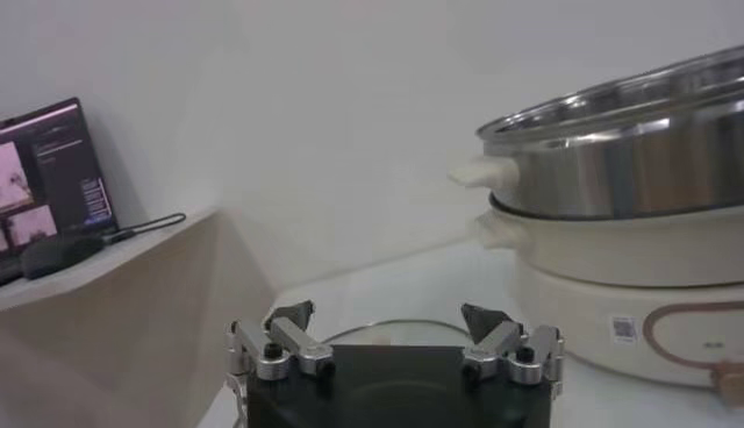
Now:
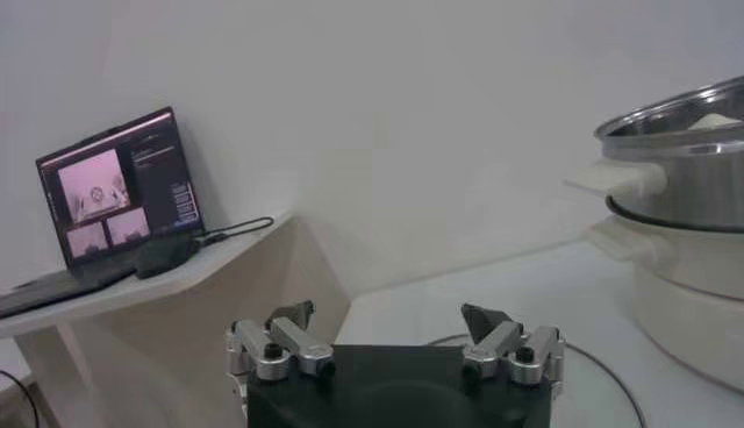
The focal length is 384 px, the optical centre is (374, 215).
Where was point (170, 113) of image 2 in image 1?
[76, 104]
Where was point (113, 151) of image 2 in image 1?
[11, 144]
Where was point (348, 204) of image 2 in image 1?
[270, 199]
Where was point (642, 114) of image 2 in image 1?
[521, 116]
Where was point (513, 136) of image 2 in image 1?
[428, 133]
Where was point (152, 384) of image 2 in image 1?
[67, 393]
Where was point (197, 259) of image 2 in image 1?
[95, 258]
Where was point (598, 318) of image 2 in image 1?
[491, 304]
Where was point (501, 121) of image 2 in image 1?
[417, 118]
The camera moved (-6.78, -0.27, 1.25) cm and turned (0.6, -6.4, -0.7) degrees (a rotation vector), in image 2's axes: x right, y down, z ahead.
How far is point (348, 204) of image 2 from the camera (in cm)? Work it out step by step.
Same point in image 1: (270, 199)
Lens distortion: small
With the camera's turn undone = (270, 199) rotated by (-0.6, 6.4, 0.7) degrees = (315, 202)
Parallax in x = 315 − 348 = -33 px
Pixels from centre = 315 − 374 = -59 px
Depth = (focal length × move right − pixels from centre × move ahead) ÷ parallax = (384 × (-6.78) − (-59) × 1.25) ÷ (-33) = (-2603.52 − (-73.75)) ÷ (-33) = -2529.77 ÷ (-33) = 76.7 cm
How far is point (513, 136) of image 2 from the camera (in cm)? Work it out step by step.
Same point in image 1: (428, 133)
Lens distortion: small
With the camera's turn undone = (428, 133) rotated by (-0.6, 6.4, 0.7) degrees = (473, 136)
Parallax in x = 473 − 513 = -40 px
Pixels from centre = 473 − 374 = 99 px
Depth = (focal length × move right − pixels from centre × move ahead) ÷ parallax = (384 × (-6.78) − 99 × 1.25) ÷ (-40) = (-2603.52 − 123.75) ÷ (-40) = -2727.27 ÷ (-40) = 68.2 cm
